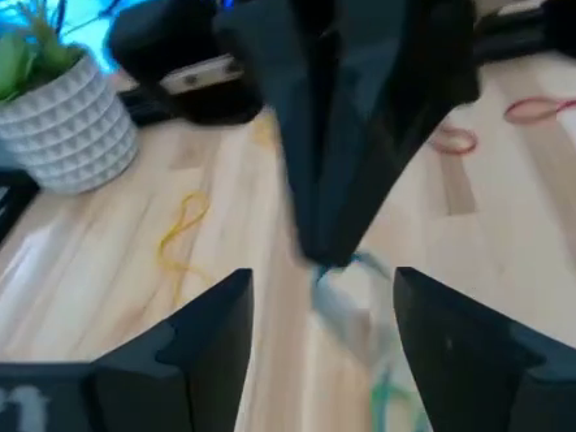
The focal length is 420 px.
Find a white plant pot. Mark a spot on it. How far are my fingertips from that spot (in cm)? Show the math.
Where the fingertips would meet: at (327, 287), depth ≈ 11.0 cm
White plant pot: at (65, 129), depth ≈ 44.3 cm
Forward = object depth - fingertip depth = 44.3 - 11.0 = 33.3 cm
Right of the fingertips ≈ -24.6 cm
Down from the fingertips ≈ -10.8 cm
Distance = √(forward² + right² + down²) = √(33.3² + (-24.6)² + (-10.8)²) = 42.8 cm
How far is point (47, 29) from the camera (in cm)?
43.7
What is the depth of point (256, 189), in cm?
41.9
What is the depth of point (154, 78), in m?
0.168
